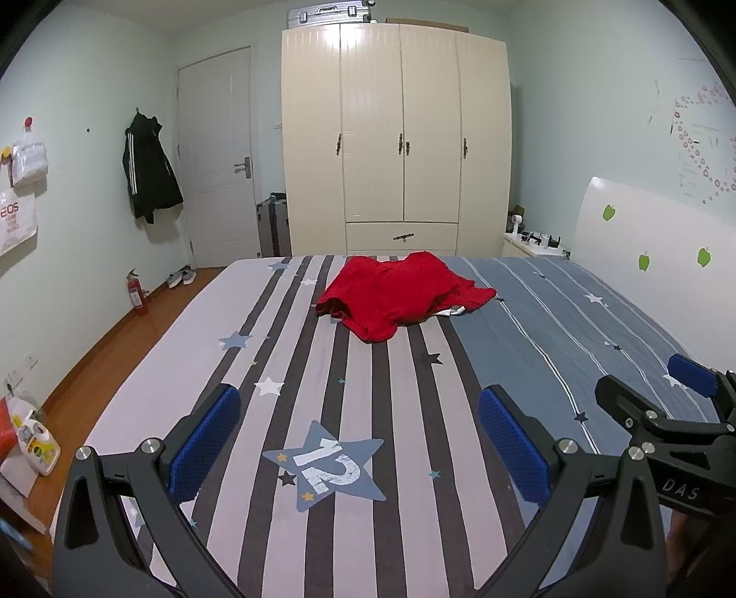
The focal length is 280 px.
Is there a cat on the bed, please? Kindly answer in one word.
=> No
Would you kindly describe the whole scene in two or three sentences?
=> This is a bedroom with a large bed covered in striped, star-patterned bedding, and a crumpled red cloth lies on top of it. A tall cream wardrobe stands behind the bed, with a closed door to its left and a dark jacket hanging on the wall. A black gripper with blue pads is visible in the foreground.
How far does the cream wardrobe located at (396, 138) lie from the point of view of this shot?
=> Approximately 1.63 m.
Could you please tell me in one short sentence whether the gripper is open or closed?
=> The gripper is open.
